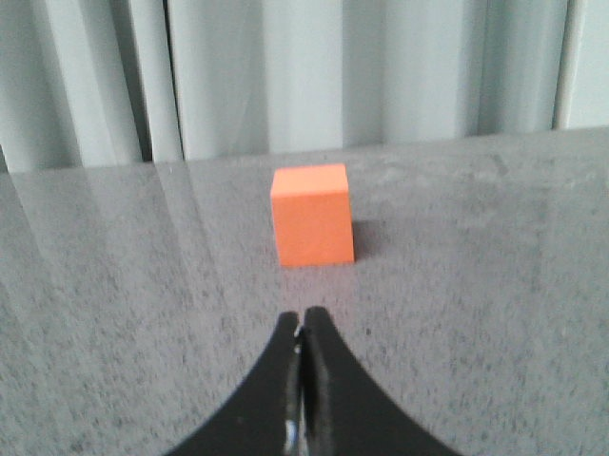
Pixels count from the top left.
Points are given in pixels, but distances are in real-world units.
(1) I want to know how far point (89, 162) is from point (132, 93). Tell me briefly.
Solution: The distance of point (89, 162) from point (132, 93) is about 12.1 cm.
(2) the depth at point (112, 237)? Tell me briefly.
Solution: The distance from the camera to point (112, 237) is 45.2 cm.
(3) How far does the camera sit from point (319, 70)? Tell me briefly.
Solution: Measured from the camera, point (319, 70) is 63.6 cm away.
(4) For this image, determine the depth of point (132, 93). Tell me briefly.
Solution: The camera's distance to point (132, 93) comes out to 68.1 cm.
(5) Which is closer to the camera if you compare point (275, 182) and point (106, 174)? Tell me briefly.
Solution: Depth-wise, of point (275, 182) and point (106, 174), the nearer is point (275, 182).
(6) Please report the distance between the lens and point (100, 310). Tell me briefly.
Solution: The range from the camera to point (100, 310) is 33.7 cm.
